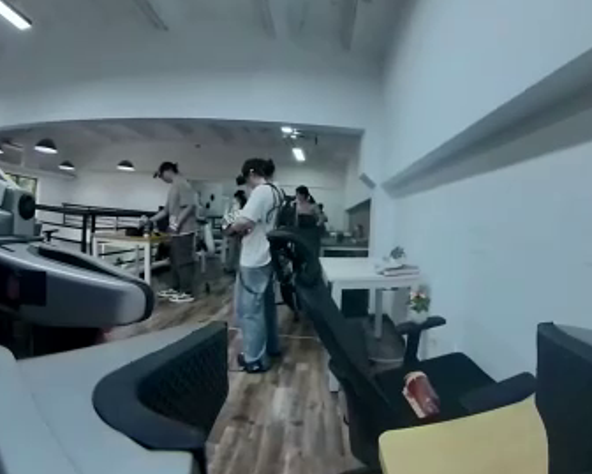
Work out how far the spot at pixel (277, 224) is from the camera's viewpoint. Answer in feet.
approximately 5.9 feet
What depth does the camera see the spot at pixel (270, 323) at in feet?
approximately 6.7 feet
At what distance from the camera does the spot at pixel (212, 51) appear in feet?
approximately 9.1 feet
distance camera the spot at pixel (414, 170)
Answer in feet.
approximately 5.7 feet
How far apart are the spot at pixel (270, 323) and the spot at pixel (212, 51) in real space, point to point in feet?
approximately 9.7 feet
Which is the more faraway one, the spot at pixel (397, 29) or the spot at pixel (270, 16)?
the spot at pixel (270, 16)
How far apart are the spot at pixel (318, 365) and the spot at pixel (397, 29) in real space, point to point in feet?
approximately 9.9 feet
